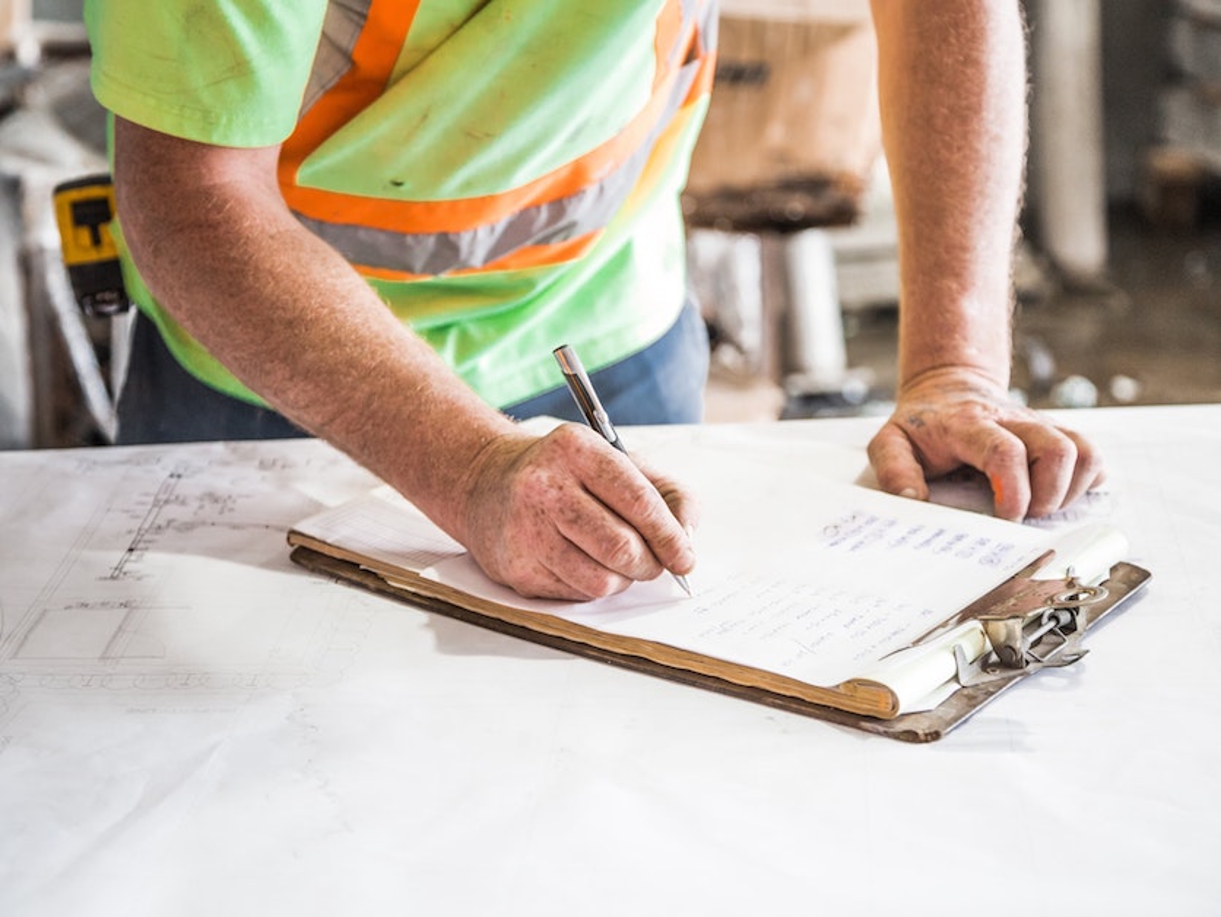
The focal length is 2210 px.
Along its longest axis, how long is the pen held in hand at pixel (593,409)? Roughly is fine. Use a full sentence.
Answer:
Judging from the image, the pen held in hand at pixel (593,409) is about 14 centimeters long.
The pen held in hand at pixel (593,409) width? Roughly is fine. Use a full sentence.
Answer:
From the image, the width of the pen held in hand at pixel (593,409) is estimated at 1 centimeter.
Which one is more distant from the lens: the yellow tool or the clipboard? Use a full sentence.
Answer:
For the yellow tool versus the clipboard, the deeper object is the yellow tool.
